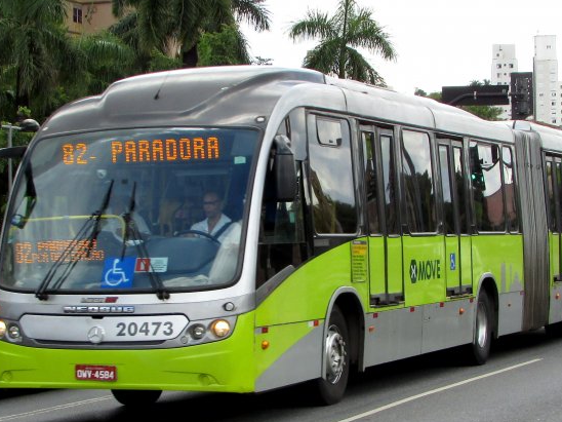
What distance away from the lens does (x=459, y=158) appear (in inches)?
649

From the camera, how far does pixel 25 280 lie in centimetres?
1075

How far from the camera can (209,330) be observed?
33.0 ft

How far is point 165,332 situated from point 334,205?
2855 millimetres

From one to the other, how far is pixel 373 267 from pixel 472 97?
24742 millimetres

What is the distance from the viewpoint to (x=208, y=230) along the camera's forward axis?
1039 centimetres

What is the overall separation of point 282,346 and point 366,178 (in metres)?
2.98

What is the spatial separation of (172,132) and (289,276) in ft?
5.64

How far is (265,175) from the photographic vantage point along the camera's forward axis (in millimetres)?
10660

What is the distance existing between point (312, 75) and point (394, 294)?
9.03 ft

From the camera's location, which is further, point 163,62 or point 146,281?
point 163,62

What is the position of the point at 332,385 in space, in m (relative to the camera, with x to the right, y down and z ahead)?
(0.52, 1.77, 11.95)

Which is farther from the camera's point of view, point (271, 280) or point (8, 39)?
point (8, 39)

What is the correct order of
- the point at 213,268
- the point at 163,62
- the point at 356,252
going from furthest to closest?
the point at 163,62, the point at 356,252, the point at 213,268

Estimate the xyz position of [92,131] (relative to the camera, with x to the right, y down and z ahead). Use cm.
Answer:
(-178, -75, 1117)

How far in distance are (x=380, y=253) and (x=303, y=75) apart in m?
2.28

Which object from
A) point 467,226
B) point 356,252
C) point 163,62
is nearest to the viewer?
point 356,252

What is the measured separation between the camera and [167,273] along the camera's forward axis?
10.2 m

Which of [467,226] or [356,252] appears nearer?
[356,252]

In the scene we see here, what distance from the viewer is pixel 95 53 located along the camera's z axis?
48.0 metres

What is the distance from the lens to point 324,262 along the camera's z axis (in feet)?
38.5

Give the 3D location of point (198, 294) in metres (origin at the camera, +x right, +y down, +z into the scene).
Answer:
(-0.71, 0.71, 10.11)

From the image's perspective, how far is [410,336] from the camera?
45.8 ft
